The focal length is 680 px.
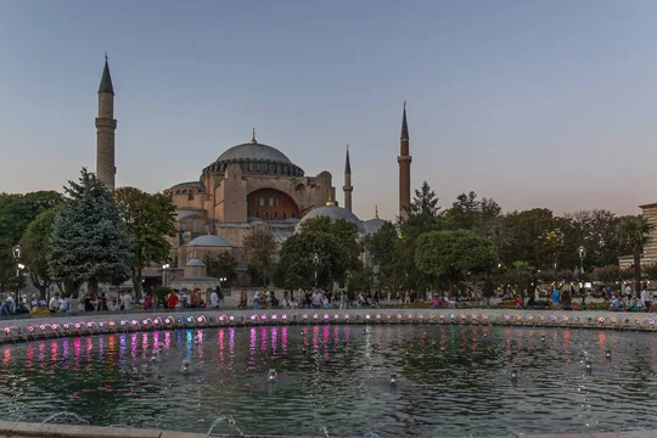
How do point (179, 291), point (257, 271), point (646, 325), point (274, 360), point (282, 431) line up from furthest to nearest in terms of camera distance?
point (257, 271) → point (179, 291) → point (646, 325) → point (274, 360) → point (282, 431)

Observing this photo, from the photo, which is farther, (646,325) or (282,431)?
(646,325)

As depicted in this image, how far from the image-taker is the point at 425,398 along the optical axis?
957cm

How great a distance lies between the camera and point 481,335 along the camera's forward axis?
19.4 meters

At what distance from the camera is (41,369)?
12568 millimetres

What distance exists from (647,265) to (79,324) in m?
29.7

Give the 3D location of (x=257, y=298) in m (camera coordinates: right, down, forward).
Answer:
(-2.77, 3.10, 26.53)

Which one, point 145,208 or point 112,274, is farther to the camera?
point 145,208

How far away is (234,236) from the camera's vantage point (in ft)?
214

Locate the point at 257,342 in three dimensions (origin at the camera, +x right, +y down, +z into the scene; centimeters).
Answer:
(-184, 318, 1756)

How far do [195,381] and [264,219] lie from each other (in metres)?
63.0

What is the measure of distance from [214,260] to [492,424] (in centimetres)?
4861

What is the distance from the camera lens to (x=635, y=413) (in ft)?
28.1

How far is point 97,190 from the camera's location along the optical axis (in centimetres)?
2673

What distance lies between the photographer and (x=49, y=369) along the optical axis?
1258cm

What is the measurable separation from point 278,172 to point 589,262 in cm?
3652

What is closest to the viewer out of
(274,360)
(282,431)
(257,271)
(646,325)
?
(282,431)

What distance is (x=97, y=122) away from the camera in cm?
4753

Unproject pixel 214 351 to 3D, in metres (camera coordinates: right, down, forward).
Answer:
(-2.58, 2.99, 15.42)

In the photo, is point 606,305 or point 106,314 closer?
point 106,314

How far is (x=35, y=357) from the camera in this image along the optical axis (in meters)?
14.5

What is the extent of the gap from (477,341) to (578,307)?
26.4 ft

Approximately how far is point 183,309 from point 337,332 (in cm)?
632
